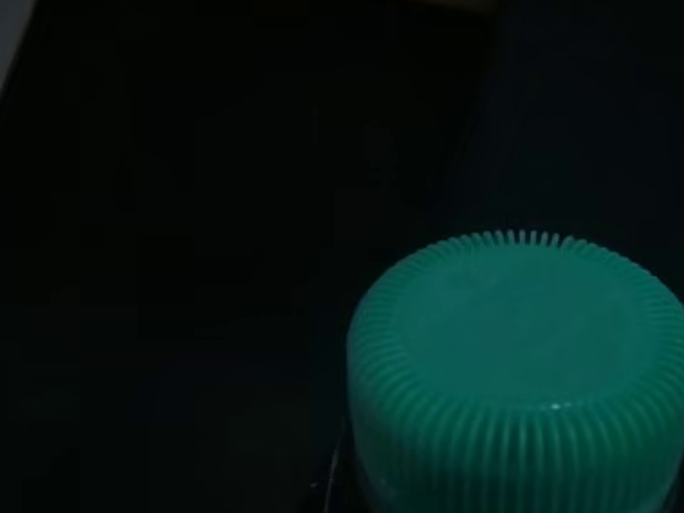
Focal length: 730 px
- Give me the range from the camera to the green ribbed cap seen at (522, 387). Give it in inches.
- Around 2.4 inches
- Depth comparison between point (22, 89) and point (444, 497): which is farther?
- Point (22, 89)
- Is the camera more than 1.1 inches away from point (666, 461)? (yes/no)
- Yes
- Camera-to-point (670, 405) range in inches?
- Around 2.3 inches
